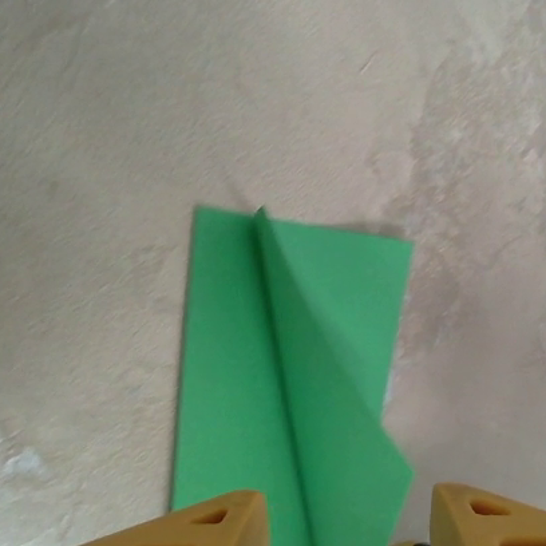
How far ahead of the fingertips is the green paper located at <296, 304>, measured along the gripper's pointing direction? A rough figure will do. Tell me briefly. Answer: Roughly 0.08 m ahead of the tips.
In which lateral direction, left or right, does the green paper located at <296, 304> sit relative to the gripper? Answer in a sentence. Answer: It's left for the green paper located at <296, 304>.
